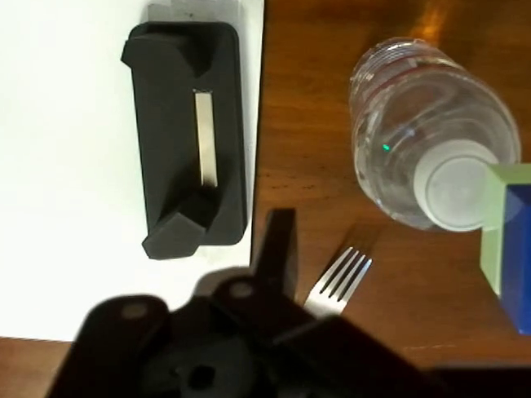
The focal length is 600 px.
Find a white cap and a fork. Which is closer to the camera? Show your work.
White cap: at (450, 167), depth ≈ 18.5 cm
Fork: at (338, 283), depth ≈ 41.1 cm
Depths: 18.5 < 41.1
Closer to the camera: white cap
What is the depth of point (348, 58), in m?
0.367
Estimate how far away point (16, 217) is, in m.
0.389
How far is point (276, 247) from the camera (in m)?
0.134
